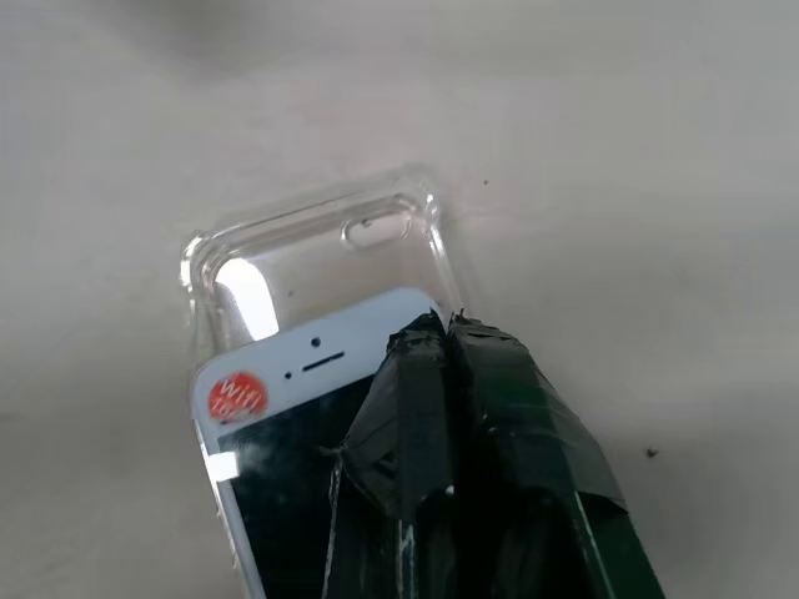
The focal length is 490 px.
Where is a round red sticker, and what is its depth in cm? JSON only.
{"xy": [235, 394], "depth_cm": 9.6}
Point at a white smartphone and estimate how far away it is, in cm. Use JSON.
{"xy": [282, 437], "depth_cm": 9.4}
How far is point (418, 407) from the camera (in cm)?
6.5
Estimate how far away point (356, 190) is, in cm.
11.4
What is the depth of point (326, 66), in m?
0.121
